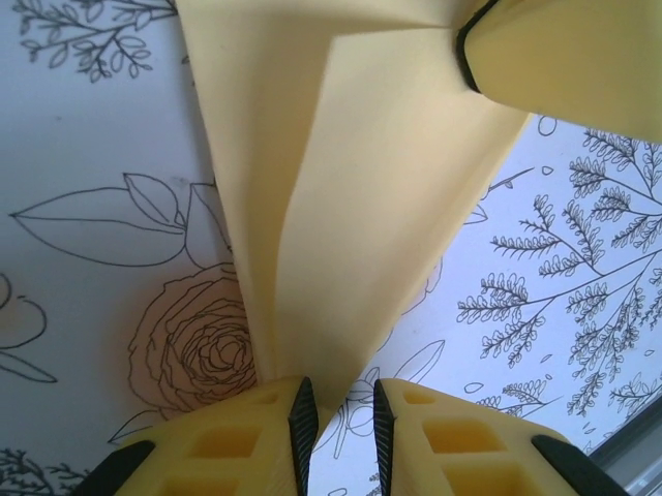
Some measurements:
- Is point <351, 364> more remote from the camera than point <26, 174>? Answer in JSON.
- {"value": true}
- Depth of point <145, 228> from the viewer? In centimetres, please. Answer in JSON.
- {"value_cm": 7.2}
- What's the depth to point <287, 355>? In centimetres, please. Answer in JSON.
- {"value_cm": 9.0}
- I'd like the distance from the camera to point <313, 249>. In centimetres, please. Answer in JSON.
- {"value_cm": 8.6}
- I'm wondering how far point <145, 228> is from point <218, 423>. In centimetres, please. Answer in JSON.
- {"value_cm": 3.7}
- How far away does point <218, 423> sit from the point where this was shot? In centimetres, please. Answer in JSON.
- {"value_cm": 7.0}
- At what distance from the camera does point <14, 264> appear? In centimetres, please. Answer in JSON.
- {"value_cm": 6.5}
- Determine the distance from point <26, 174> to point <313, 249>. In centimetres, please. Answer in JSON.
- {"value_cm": 5.1}
